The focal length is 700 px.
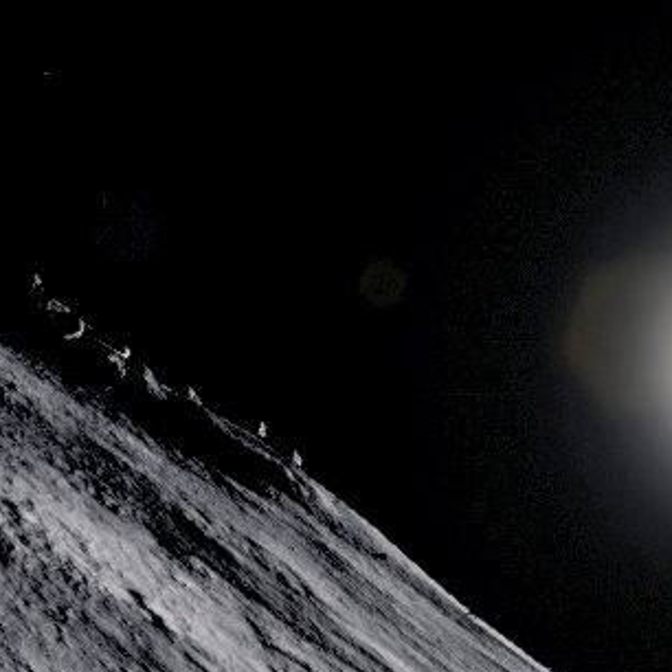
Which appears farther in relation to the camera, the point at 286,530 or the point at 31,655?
the point at 286,530

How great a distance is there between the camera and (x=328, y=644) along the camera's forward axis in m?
28.3

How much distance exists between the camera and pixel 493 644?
217ft

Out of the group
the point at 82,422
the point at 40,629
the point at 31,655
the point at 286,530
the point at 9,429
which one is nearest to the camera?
the point at 31,655

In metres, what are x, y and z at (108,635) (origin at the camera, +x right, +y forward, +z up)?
(-4.63, 14.39, -5.93)

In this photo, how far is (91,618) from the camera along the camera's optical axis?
14.8 meters

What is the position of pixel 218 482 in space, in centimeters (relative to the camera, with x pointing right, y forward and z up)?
(-897, 5272, -1060)

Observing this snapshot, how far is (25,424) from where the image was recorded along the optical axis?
32.2 m

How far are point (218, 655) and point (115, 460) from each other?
832 inches

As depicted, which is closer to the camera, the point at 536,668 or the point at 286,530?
the point at 286,530

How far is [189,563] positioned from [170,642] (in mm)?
10804

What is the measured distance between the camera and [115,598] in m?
17.3

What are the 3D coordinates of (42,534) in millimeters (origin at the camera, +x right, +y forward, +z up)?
(-7968, 18887, -5289)

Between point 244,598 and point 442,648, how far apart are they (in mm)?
23406

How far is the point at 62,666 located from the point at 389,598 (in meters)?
43.2

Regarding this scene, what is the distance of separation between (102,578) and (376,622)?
2524cm

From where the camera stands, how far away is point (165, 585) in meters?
21.9

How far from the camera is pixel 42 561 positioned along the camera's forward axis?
54.7 feet

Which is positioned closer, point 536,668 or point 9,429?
point 9,429

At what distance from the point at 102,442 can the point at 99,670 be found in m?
28.7

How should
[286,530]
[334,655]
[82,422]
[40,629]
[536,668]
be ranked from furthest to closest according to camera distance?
[536,668]
[286,530]
[82,422]
[334,655]
[40,629]

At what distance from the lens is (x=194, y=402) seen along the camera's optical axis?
245ft

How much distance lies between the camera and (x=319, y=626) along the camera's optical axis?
30.8 m
